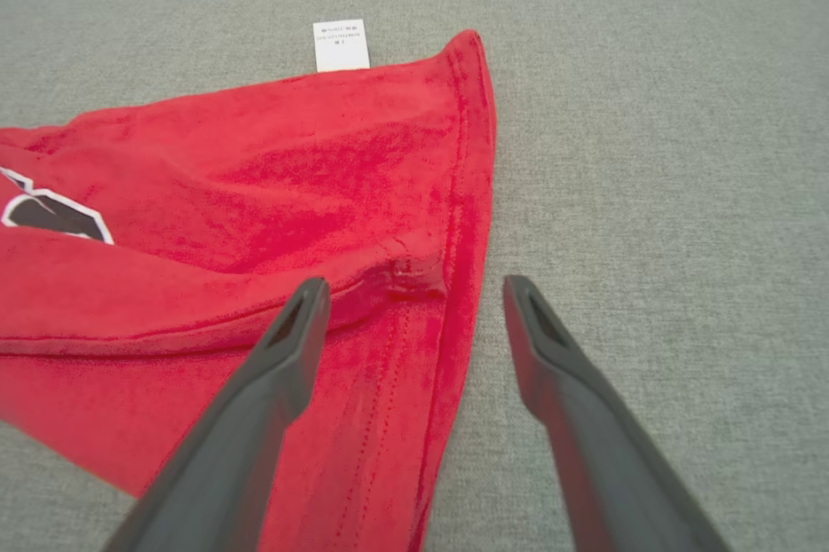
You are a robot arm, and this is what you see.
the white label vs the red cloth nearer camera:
the red cloth
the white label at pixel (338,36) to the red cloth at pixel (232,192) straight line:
109 mm
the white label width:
26 mm
